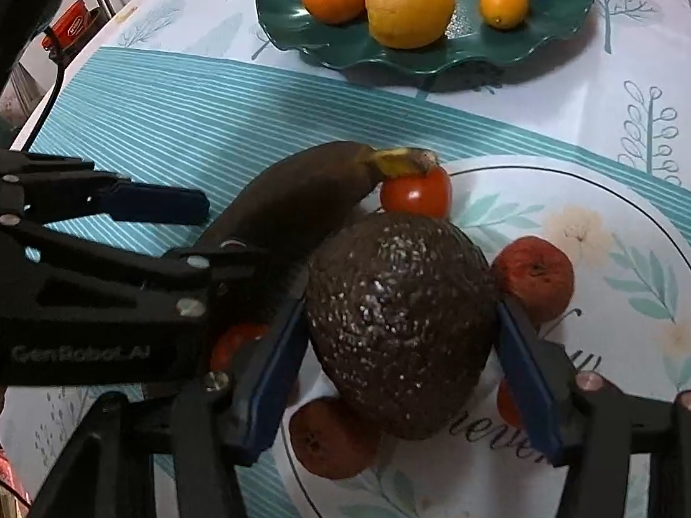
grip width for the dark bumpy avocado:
5.5 cm
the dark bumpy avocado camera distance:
9.9 cm
